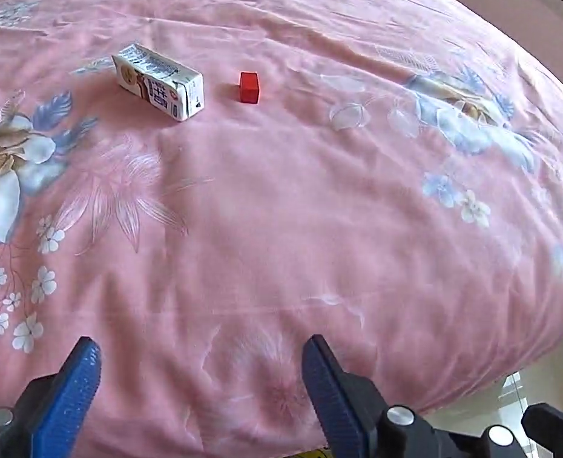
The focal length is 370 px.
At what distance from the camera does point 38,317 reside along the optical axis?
0.23 metres

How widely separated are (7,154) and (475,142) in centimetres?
55.2

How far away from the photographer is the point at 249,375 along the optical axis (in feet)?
0.81

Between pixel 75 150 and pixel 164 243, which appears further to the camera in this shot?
pixel 75 150

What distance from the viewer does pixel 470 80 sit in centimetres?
51.5

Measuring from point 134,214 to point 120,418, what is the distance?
164 millimetres

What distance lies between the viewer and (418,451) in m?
0.07

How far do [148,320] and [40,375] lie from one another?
9.1cm

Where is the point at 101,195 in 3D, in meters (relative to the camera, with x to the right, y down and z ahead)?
(-0.156, -0.031, 0.296)

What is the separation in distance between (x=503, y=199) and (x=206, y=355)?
0.35 metres

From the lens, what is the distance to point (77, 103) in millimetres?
386

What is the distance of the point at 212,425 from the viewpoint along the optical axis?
0.24 metres

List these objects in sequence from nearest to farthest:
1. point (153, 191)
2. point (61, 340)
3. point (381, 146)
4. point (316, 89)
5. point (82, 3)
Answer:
point (61, 340), point (153, 191), point (381, 146), point (316, 89), point (82, 3)

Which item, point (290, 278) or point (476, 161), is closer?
point (290, 278)

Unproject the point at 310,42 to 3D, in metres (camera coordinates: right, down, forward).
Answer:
(0.056, -0.286, 0.525)

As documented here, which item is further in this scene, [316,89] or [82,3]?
[82,3]

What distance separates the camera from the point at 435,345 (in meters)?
0.28

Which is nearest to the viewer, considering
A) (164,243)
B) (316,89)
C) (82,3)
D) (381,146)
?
(164,243)

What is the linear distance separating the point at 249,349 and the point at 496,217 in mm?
283

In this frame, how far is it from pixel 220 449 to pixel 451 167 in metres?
0.35

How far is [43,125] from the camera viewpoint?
0.36m

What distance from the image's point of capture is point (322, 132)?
0.39 m

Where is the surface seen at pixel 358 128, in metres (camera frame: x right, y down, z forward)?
(0.087, -0.109, 0.392)
